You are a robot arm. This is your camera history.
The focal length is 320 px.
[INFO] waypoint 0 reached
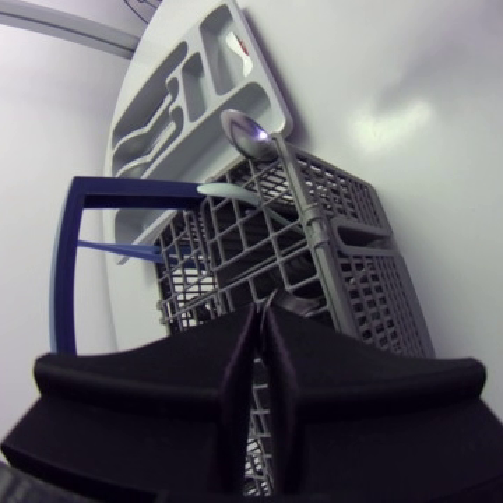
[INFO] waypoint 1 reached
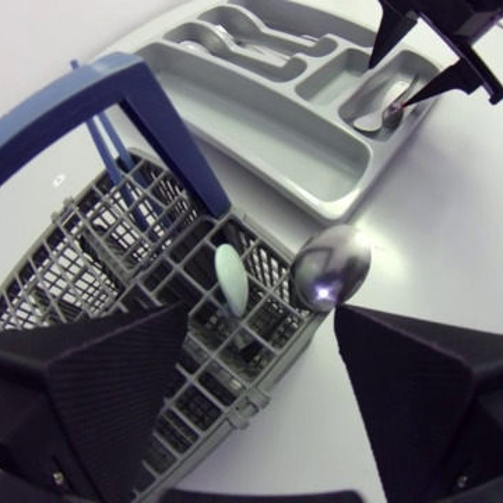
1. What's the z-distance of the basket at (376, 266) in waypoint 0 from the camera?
7.1 inches
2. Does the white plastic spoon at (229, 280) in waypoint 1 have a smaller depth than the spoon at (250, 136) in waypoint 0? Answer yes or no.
yes
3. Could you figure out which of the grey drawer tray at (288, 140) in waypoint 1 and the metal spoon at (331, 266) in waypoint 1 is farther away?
the grey drawer tray
